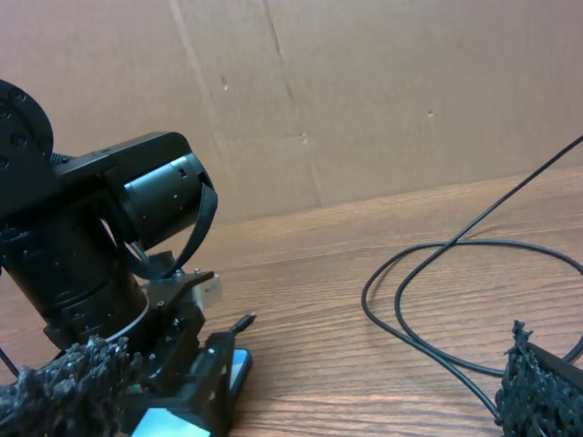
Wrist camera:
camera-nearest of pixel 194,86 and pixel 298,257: Pixel 298,257.
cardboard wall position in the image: 357,84
